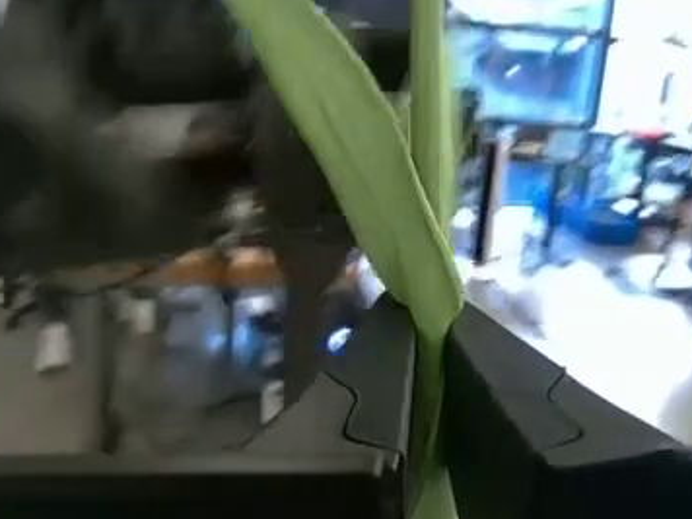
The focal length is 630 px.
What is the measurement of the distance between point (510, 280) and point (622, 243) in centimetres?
122.7

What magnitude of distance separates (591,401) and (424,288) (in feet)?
0.113

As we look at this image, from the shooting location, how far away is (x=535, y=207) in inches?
173.72

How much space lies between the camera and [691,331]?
3389 mm

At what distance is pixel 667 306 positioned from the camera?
3.724m

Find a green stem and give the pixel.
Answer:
(428,107)

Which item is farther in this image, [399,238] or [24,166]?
[24,166]

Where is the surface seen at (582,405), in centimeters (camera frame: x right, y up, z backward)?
(2.5, -1.6, -6.8)

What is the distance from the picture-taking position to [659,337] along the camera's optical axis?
330.6cm

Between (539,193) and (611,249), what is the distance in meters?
0.754

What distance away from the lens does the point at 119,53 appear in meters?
0.153

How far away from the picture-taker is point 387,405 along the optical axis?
2.69 inches

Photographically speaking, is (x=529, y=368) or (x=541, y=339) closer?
(x=529, y=368)

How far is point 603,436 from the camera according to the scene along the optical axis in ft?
0.201

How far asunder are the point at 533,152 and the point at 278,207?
4398 millimetres

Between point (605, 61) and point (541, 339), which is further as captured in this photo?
point (605, 61)

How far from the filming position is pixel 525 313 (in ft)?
11.347

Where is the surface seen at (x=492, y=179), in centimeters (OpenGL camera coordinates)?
(90.8, 49.4, -385.0)
